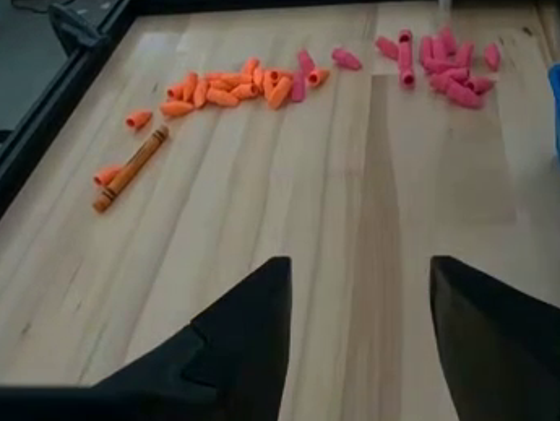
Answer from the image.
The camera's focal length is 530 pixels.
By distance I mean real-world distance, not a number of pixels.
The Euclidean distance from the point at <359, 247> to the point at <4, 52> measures 249 centimeters.
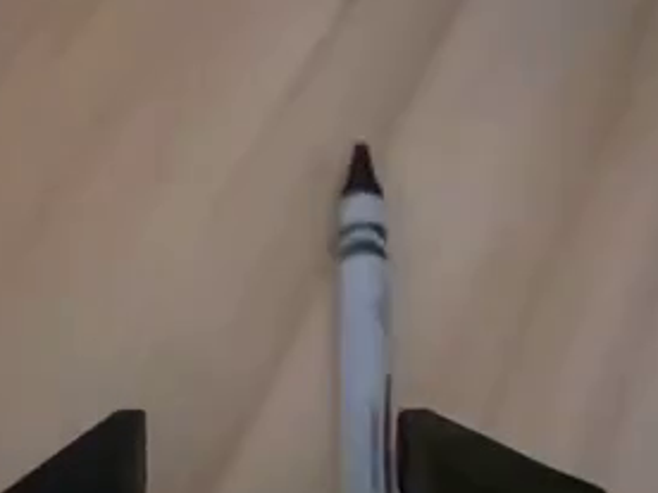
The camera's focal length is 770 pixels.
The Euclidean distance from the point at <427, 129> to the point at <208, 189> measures 4 centimeters.
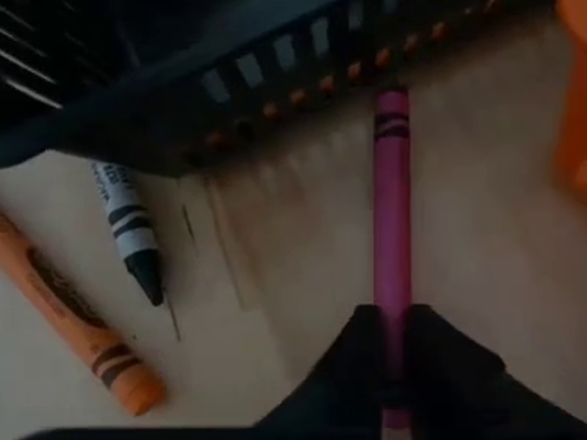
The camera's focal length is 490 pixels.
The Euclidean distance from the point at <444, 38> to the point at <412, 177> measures 3 centimeters.
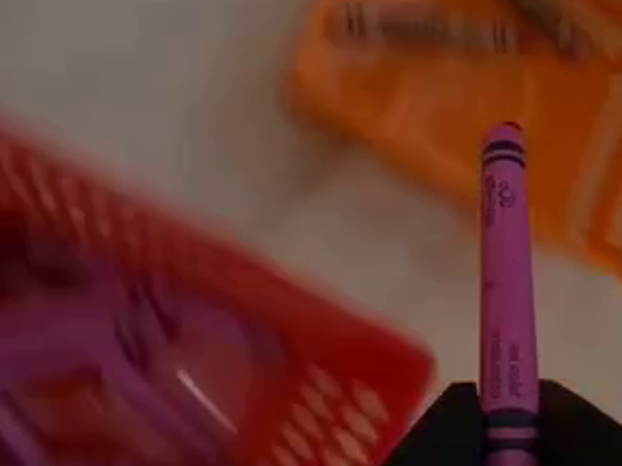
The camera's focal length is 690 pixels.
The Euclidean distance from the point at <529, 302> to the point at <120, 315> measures 14 centimeters.
